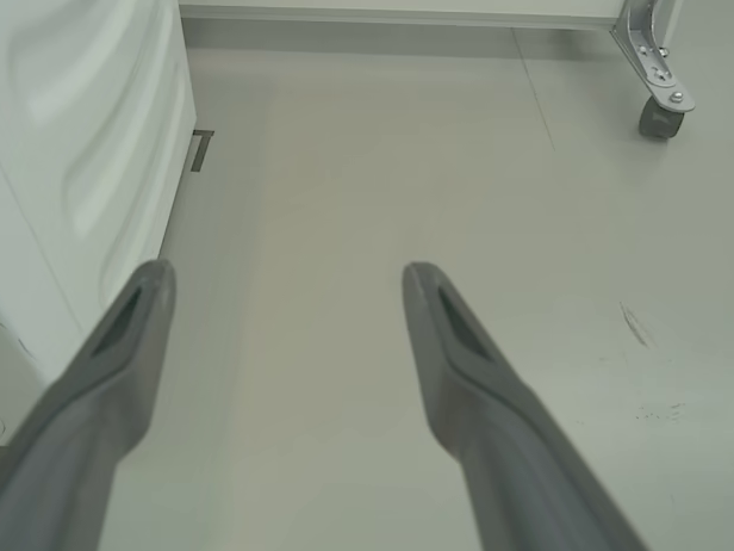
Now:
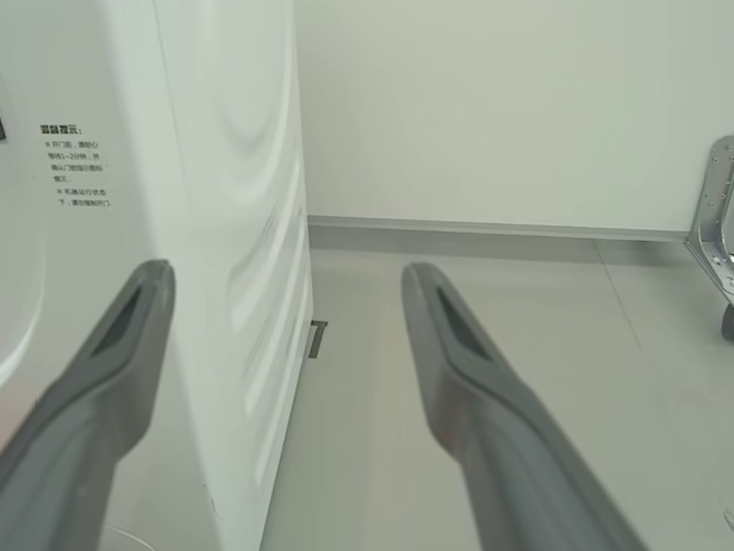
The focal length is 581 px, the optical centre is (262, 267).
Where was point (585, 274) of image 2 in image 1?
[502, 72]
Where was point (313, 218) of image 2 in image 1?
[187, 9]
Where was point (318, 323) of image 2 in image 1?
[203, 133]
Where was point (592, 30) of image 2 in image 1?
out of view
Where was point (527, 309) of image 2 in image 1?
[436, 111]
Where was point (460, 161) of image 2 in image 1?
out of view
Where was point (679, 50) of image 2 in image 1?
out of view
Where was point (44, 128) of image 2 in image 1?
out of view
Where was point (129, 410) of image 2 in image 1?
on the gripper
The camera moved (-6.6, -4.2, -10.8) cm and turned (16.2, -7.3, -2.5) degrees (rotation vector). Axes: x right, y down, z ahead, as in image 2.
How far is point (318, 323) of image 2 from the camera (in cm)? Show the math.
Match in image 1: (203, 133)
Lens distortion: small
Without the rotation = (203, 133) rotated by (-16.2, 7.3, 2.5) degrees = (280, 299)
Shift in x = 280 - 318 = -38 px
Pixels from centre = 280 - 262 = 18 px
Depth = (focal length × move right - pixels from centre × move ahead) / shift = (581 × (-6.6) - 18 × (-10.8)) / (-38) = (-3834.6 - (-194.4)) / (-38) = -3640.2 / (-38) = 95.8 cm
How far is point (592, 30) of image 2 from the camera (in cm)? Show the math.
Match in image 1: out of view, so can't triangulate
Depth ≈ 79.9 cm
